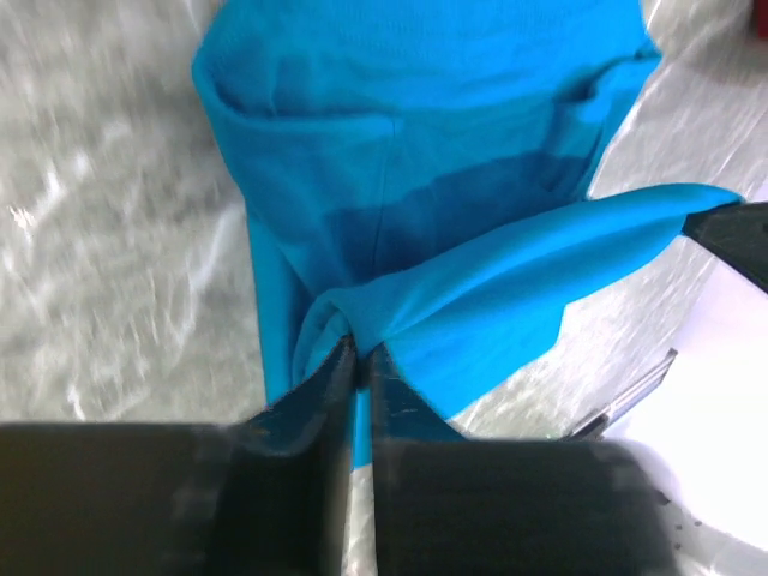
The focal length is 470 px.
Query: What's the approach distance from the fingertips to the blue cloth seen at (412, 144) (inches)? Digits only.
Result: 4
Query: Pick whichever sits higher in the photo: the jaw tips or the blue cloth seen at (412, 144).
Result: The blue cloth seen at (412, 144)
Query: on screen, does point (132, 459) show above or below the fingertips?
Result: Below
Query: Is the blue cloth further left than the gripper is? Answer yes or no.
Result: No
